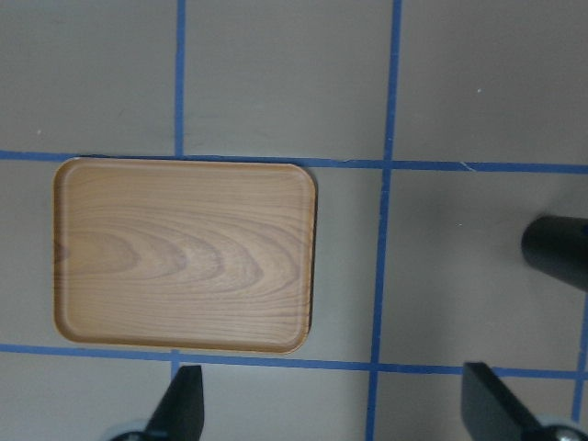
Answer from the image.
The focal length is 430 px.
<question>I'm about to grab the tray @ (180, 253). How wide is it? Answer in inches. A rough figure will do. Reply in plain English.</question>
<answer>roughly 12 in</answer>
